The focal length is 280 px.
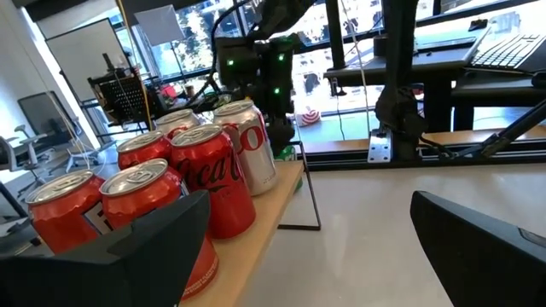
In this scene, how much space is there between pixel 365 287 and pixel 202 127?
30.9 cm

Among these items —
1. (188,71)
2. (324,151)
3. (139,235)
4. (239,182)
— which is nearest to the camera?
(139,235)

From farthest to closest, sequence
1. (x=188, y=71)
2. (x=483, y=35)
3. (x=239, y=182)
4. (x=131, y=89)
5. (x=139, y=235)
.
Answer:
(x=188, y=71) → (x=131, y=89) → (x=483, y=35) → (x=239, y=182) → (x=139, y=235)

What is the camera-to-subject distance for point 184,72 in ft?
11.504

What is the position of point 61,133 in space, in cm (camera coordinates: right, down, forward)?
(-297.3, -31.8, 380.3)

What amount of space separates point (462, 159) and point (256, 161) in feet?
1.526

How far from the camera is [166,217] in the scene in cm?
8.0

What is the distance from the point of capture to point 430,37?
117.8cm

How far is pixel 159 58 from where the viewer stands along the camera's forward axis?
11.368 ft

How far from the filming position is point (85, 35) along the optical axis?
3.405 m

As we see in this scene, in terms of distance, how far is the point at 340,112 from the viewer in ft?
10.736

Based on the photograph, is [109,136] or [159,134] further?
[109,136]

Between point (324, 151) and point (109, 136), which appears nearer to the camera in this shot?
point (324, 151)

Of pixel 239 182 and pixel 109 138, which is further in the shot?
pixel 109 138

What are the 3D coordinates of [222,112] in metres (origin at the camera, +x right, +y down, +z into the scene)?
(-0.067, -0.055, 0.348)

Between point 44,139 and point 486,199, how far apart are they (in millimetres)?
4765

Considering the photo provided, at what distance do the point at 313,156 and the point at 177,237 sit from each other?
0.678m

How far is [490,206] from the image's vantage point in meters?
0.457

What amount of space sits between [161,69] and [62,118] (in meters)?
1.598

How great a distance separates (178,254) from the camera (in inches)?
3.28

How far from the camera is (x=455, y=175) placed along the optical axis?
55.0 cm

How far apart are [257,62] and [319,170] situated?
13.40 inches

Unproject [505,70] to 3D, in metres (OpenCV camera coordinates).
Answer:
(0.643, -0.241, 0.765)
